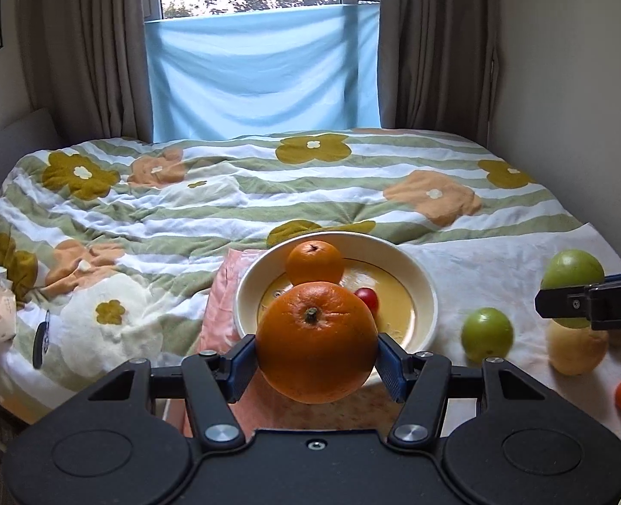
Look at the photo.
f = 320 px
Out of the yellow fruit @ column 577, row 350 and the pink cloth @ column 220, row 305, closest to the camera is the yellow fruit.
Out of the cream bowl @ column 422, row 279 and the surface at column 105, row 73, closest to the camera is the cream bowl @ column 422, row 279.
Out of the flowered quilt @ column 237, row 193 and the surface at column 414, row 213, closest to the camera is the surface at column 414, row 213.
